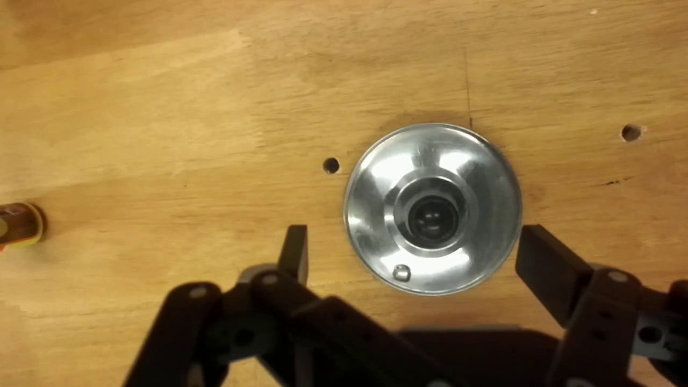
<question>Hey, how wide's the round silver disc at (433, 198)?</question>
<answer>approx. 95 millimetres</answer>
